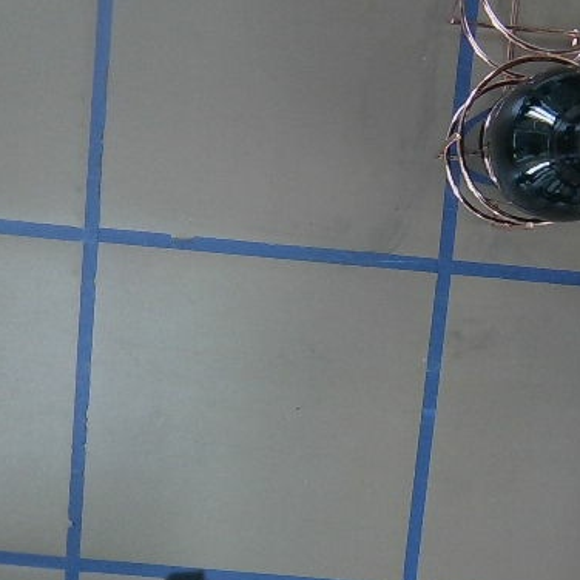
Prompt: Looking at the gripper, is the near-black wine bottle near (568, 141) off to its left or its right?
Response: Right for the near-black wine bottle near (568, 141).

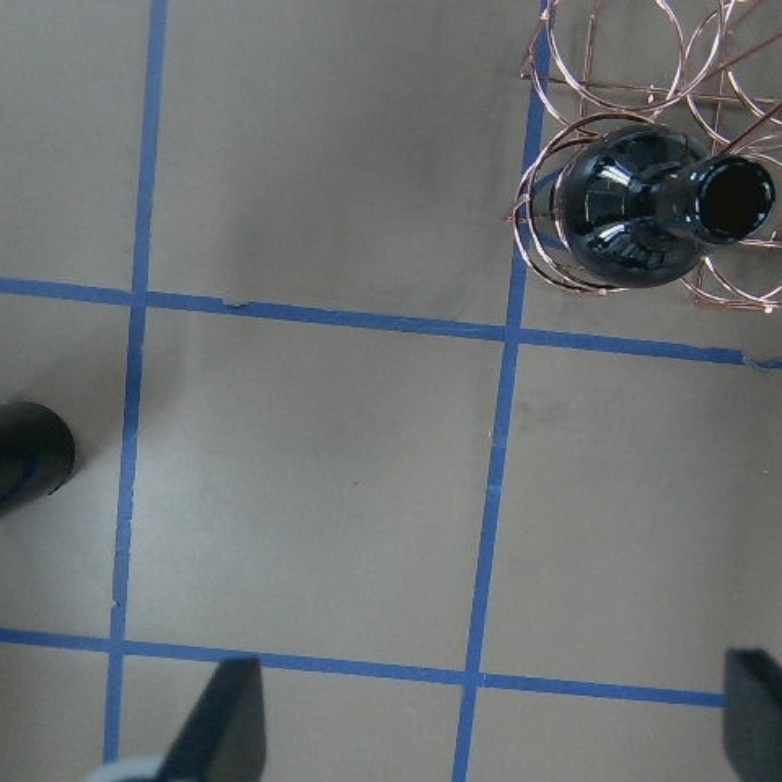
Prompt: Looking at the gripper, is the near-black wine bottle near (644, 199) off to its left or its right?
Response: Right for the near-black wine bottle near (644, 199).

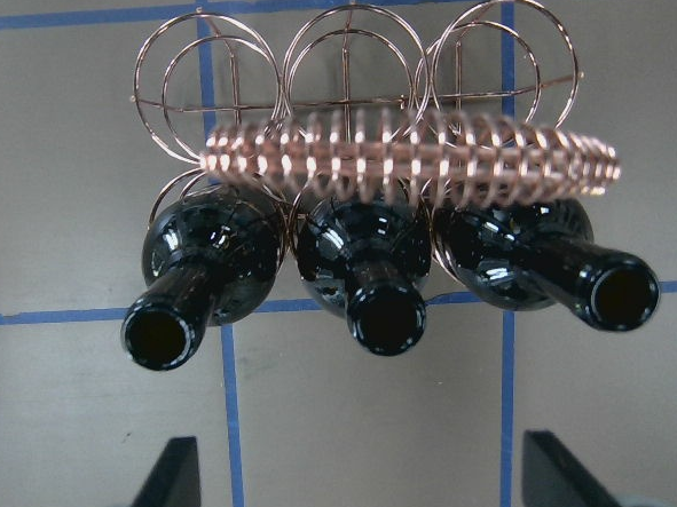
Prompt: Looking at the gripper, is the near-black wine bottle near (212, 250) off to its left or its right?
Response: Left for the near-black wine bottle near (212, 250).

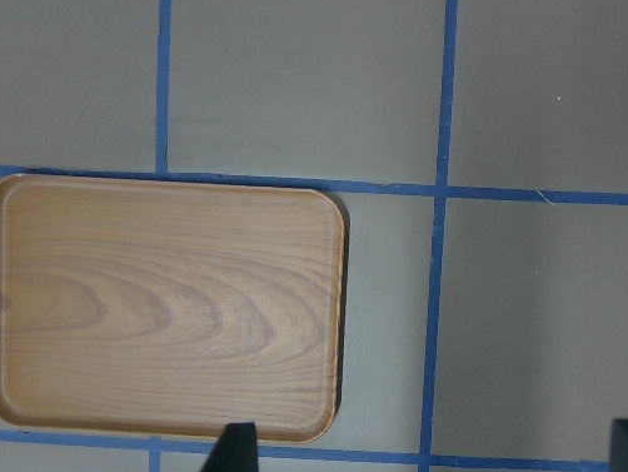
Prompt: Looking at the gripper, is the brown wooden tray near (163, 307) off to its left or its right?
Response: Left for the brown wooden tray near (163, 307).

